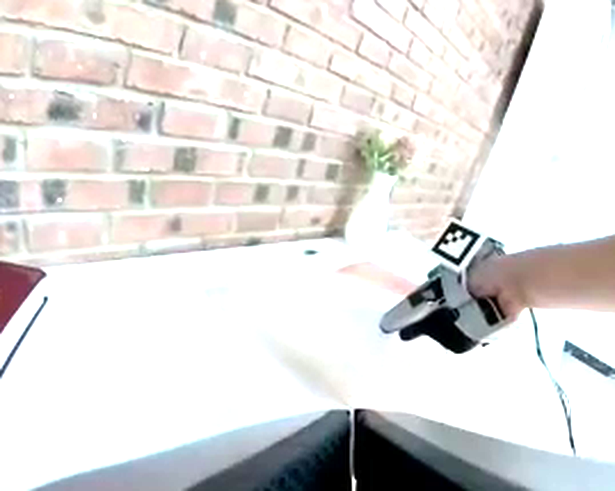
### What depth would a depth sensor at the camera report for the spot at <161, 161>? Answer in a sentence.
I'd estimate 53.8 cm.

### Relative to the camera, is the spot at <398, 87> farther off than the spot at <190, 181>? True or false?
True.

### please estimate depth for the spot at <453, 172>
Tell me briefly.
Roughly 140.4 cm.

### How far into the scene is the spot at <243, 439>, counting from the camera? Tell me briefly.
Estimated at 9.0 cm.

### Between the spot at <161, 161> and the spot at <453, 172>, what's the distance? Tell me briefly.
roughly 124.4 cm

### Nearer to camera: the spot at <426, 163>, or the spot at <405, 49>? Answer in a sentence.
The spot at <405, 49> is closer.

